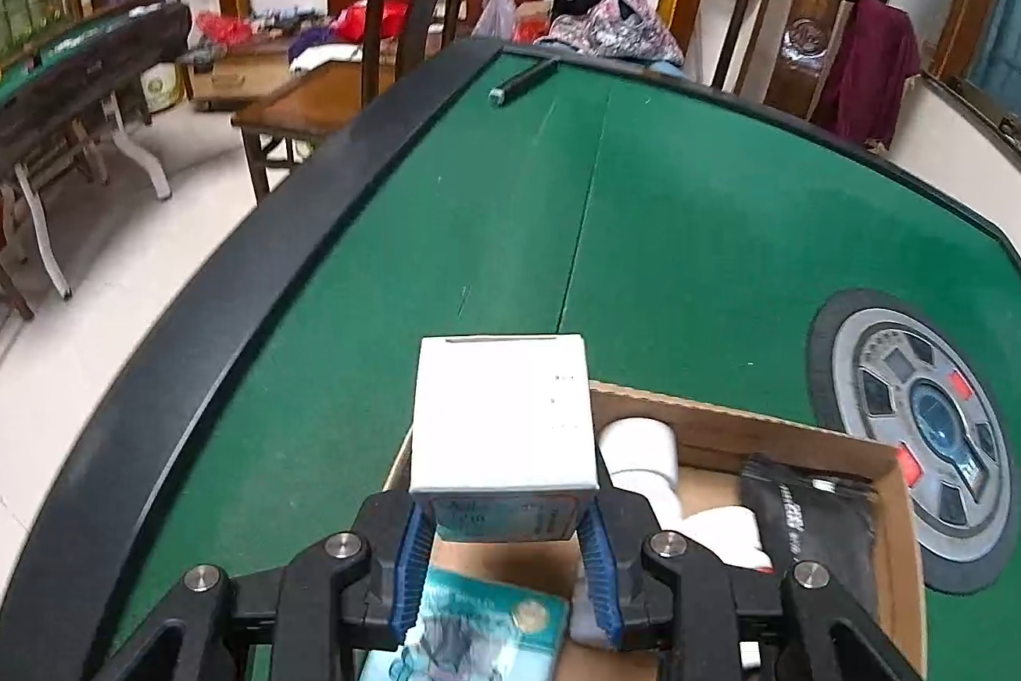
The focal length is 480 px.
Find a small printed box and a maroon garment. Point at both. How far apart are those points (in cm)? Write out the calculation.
Small printed box: at (500, 417), depth ≈ 8.1 cm
Maroon garment: at (857, 92), depth ≈ 81.5 cm
Offset in the image plane ≈ 101.1 cm
Depth offset = 81.5 - 8.1 = 73.4 cm
Straight-line distance = √(offset in the image plane² + depth offset²) = √(101.1² + 73.4²) = 124.9 cm
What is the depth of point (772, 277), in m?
0.278
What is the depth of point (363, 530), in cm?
8.1
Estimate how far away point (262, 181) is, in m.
1.052
